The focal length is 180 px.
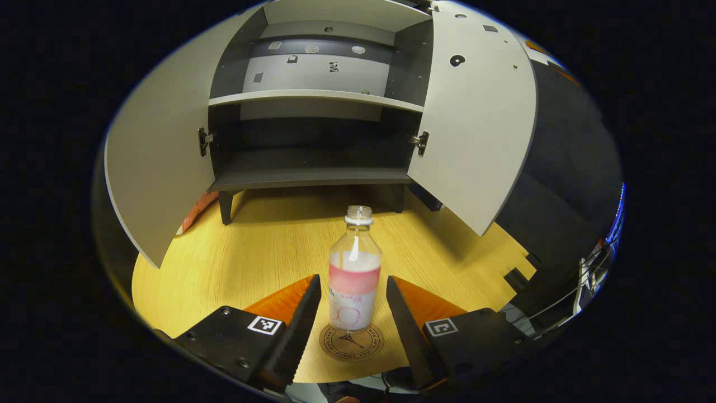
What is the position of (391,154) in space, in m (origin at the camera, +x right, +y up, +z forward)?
(0.099, 0.168, 0.500)

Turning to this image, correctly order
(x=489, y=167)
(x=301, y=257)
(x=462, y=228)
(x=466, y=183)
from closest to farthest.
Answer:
(x=489, y=167)
(x=466, y=183)
(x=301, y=257)
(x=462, y=228)

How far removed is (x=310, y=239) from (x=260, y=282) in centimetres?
14.9

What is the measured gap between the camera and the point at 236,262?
273 mm

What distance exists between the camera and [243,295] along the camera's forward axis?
22.0 cm

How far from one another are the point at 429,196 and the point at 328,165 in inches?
12.85

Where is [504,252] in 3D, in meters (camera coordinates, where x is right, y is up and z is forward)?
(0.438, -0.161, 0.379)

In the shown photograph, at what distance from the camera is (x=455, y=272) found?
12.57 inches

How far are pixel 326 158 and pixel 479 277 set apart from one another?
50.1 centimetres

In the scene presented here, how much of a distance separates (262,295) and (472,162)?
426 mm

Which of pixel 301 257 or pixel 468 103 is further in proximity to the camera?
pixel 301 257

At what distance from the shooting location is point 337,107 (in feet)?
1.646

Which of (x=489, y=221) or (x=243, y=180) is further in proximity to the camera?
(x=243, y=180)

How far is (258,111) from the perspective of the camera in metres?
0.427

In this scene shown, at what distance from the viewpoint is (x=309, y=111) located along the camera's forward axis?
485 millimetres

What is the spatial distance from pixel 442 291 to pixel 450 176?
24.7 centimetres

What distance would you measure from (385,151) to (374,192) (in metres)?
0.153

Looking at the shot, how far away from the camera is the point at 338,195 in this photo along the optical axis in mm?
530

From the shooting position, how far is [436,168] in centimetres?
32.0

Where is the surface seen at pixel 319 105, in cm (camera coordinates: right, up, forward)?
(-12.2, 35.8, 48.0)

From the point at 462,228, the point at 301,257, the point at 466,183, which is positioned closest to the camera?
the point at 466,183

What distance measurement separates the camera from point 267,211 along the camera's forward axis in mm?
418

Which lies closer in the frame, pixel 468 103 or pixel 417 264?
pixel 468 103
